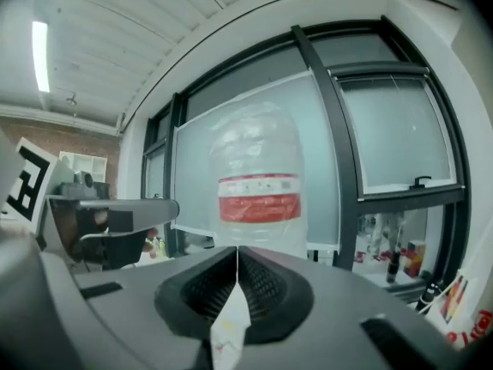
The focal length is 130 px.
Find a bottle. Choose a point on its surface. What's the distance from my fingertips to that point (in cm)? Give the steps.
Where the fingertips would meet: at (227, 244), depth ~ 10.7 cm
Bottle: at (258, 209), depth ~ 24.7 cm
Ahead = object depth - fingertip depth = 24.7 - 10.7 = 14.0 cm
Right of the fingertips ~ 5.2 cm
Down from the fingertips ~ -0.4 cm
Total distance = sqrt(ahead**2 + right**2 + down**2) = sqrt(14.0**2 + 5.2**2 + (-0.4)**2) = 14.9 cm
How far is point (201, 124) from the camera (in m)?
1.274
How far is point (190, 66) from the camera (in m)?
1.153
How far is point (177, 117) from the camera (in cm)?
156.1
